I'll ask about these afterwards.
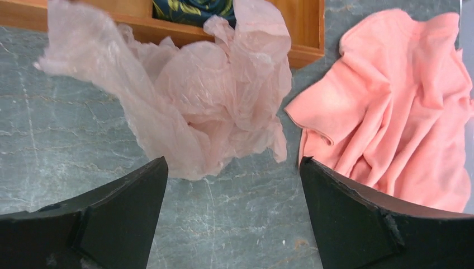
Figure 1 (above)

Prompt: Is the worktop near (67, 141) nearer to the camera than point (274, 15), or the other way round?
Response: Point (274, 15)

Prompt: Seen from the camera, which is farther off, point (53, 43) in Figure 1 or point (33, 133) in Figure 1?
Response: Point (33, 133) in Figure 1

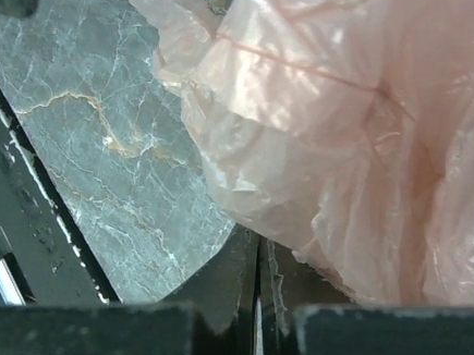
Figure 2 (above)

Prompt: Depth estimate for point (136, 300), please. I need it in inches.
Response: 9.2 inches

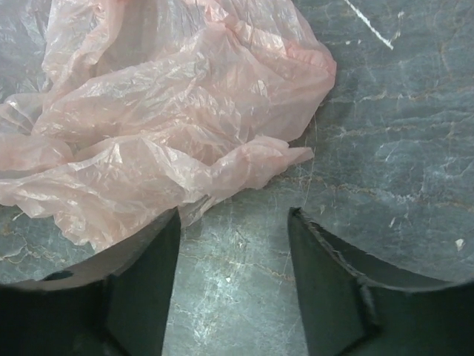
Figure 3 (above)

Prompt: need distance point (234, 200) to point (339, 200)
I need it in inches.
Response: 2.7 inches

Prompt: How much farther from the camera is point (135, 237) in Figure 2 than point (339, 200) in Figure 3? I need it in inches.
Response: 1.8 inches

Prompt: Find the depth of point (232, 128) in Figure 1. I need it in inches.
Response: 6.8 inches

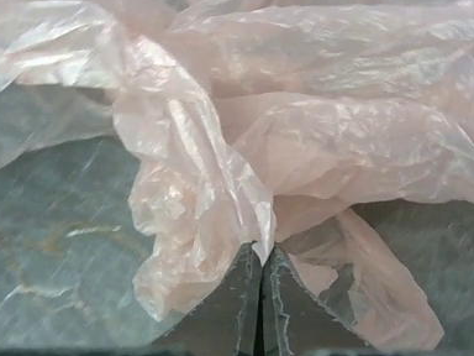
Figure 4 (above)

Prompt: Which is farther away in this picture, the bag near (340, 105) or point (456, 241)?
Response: Point (456, 241)

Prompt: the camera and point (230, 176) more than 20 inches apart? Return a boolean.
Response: False

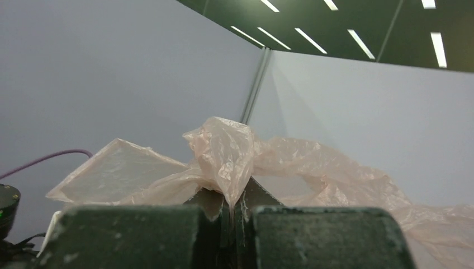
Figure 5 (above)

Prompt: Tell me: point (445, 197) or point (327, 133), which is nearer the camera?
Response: Point (445, 197)

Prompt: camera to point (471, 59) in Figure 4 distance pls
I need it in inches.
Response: 7.1 inches

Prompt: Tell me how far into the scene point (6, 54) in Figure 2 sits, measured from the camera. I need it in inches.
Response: 11.7 inches

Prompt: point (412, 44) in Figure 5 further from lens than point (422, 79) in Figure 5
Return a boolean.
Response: True

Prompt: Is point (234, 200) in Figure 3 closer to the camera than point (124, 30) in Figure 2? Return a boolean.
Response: True

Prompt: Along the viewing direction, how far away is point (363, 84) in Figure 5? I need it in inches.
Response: 29.1 inches

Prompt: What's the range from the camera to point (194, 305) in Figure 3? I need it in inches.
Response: 8.4 inches

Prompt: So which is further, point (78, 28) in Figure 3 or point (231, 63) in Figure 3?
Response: Point (78, 28) in Figure 3

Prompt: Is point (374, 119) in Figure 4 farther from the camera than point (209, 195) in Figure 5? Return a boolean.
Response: True

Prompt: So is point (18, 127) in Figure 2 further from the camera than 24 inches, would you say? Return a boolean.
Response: False

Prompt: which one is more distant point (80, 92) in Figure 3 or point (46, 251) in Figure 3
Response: Point (46, 251) in Figure 3

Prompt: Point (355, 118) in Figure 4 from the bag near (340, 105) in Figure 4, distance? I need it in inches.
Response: 0.3 inches

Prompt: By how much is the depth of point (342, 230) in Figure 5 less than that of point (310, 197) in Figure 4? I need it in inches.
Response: 6.3 inches

